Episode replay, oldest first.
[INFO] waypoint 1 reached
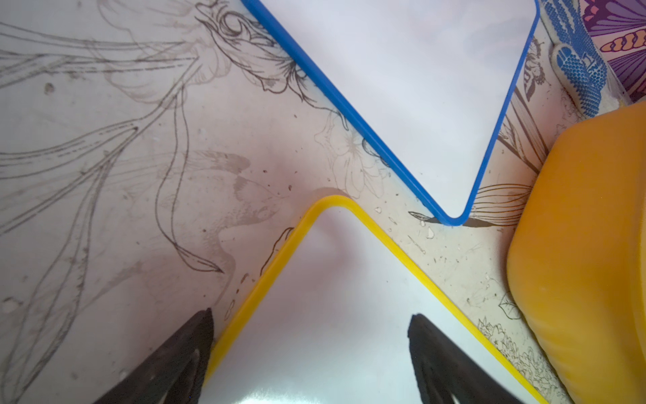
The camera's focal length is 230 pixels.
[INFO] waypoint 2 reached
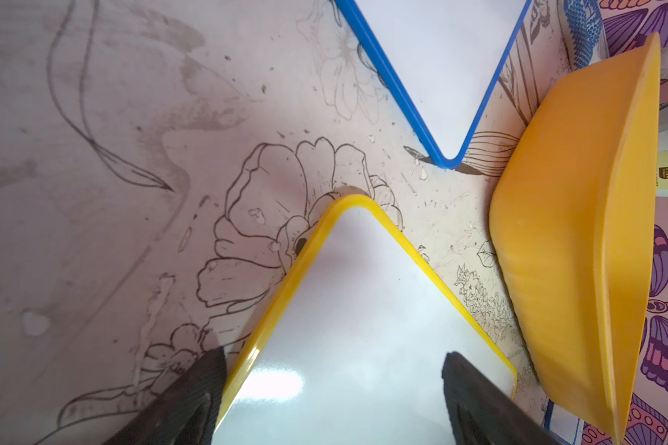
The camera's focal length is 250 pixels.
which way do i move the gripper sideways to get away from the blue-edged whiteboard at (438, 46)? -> left
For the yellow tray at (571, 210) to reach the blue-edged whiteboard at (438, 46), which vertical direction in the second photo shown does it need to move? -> up
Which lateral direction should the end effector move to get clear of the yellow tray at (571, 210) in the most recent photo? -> left
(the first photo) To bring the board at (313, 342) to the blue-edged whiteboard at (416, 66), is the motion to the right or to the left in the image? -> right
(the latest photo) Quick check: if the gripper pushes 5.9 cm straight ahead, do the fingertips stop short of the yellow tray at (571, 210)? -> yes
